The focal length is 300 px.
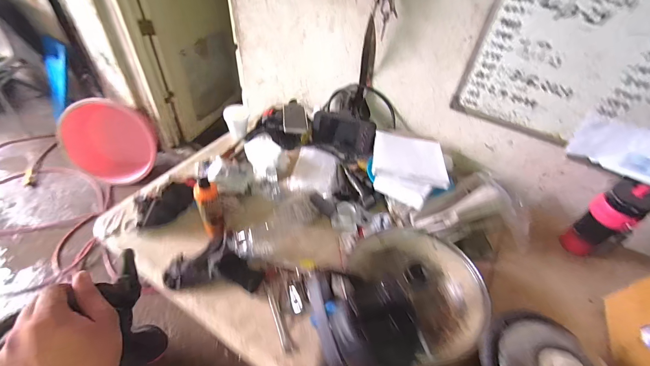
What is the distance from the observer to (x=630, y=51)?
61.7 centimetres

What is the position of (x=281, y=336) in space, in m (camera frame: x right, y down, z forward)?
(-0.087, 0.307, 0.611)

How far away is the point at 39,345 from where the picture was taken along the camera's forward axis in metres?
0.26

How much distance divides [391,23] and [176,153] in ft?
5.85

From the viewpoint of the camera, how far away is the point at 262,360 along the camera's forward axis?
1.915 feet

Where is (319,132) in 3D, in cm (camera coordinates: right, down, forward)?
(-1.9, -17.2, 104.0)

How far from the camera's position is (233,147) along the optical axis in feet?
3.35

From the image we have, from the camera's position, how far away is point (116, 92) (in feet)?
6.20

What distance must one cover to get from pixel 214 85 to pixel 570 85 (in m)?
2.08

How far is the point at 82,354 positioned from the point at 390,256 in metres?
0.61

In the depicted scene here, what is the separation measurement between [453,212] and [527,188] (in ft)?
1.27

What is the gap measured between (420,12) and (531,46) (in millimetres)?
277

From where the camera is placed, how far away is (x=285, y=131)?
39.90 inches

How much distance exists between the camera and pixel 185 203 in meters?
0.81

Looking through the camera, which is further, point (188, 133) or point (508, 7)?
point (188, 133)

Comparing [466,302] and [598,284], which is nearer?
[466,302]

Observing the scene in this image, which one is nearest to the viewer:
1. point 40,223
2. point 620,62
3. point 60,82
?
point 620,62

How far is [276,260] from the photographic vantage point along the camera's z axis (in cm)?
72.7

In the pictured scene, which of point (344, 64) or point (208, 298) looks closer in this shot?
point (208, 298)

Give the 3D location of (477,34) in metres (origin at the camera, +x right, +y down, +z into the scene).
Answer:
(0.377, -0.364, 0.748)

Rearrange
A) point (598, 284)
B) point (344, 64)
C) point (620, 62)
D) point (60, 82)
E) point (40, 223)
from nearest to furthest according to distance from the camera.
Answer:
point (620, 62) → point (598, 284) → point (344, 64) → point (40, 223) → point (60, 82)

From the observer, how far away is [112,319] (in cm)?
29.8

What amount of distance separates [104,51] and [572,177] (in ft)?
7.36
